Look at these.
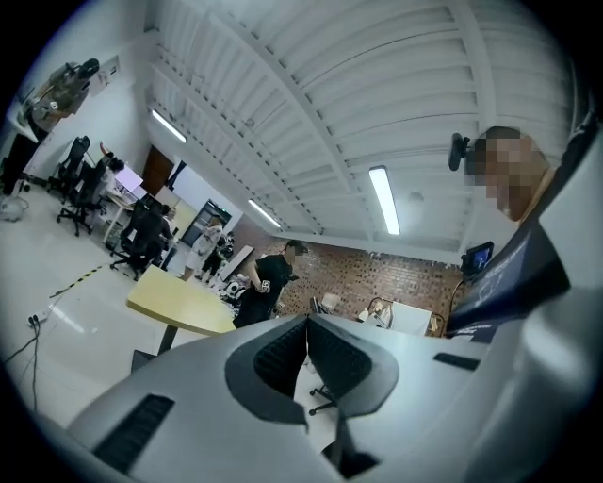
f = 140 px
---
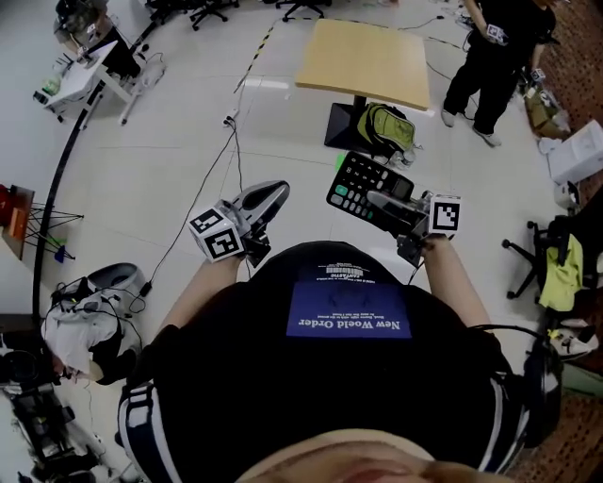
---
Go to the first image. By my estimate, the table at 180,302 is 62 cm from the camera.
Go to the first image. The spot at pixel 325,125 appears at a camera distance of 148 cm.
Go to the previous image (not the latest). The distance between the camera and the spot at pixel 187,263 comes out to 231 cm.
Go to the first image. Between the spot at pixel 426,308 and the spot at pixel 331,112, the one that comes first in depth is the spot at pixel 331,112.
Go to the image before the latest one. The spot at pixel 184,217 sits 471 cm from the camera.
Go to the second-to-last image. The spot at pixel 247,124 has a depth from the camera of 188 cm.
